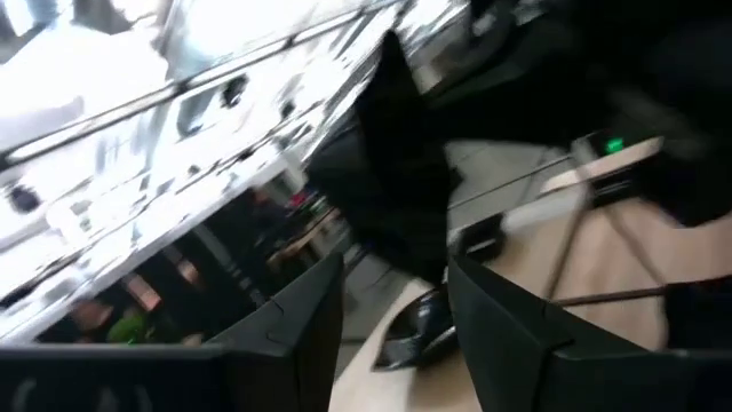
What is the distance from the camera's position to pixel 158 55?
116.01 inches

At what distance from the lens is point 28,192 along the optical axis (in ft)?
11.186

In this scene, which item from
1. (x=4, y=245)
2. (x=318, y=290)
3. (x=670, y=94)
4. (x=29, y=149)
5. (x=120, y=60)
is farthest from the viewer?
(x=4, y=245)

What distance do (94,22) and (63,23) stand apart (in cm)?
17.4

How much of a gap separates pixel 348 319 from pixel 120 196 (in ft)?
8.634

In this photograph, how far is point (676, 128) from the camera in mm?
140

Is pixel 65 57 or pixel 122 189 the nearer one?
pixel 65 57

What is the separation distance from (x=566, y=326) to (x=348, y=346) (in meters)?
3.141

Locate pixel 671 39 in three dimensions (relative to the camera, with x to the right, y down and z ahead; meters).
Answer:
(0.118, -0.066, 0.143)

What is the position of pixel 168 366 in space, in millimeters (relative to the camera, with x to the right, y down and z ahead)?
(-19, 15, 34)

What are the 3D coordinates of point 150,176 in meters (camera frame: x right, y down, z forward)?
(-2.287, -0.344, 3.855)

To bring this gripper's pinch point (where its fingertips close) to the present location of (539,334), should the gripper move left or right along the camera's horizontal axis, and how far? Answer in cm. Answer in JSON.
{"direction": "right", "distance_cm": 1.9}

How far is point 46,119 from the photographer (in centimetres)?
259.1

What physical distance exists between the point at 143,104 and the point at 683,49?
354.9 cm

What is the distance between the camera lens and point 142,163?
3787mm

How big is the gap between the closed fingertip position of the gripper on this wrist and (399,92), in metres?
0.079

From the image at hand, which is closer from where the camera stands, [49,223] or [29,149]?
[29,149]

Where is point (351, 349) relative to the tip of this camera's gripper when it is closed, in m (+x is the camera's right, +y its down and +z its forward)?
(-0.143, 1.079, 2.795)

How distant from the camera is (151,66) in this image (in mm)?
2974

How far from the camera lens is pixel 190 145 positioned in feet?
13.094

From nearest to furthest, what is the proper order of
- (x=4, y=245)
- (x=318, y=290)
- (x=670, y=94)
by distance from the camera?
1. (x=318, y=290)
2. (x=670, y=94)
3. (x=4, y=245)

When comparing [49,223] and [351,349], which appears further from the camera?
[49,223]

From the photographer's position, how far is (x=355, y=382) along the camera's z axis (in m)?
0.369

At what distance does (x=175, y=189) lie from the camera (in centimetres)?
401.5

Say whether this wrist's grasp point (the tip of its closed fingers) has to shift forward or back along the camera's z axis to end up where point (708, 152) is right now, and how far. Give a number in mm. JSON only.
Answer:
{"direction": "forward", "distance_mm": 24}

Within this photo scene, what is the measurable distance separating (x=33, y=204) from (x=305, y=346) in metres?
4.586

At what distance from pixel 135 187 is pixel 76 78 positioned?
1.403 metres
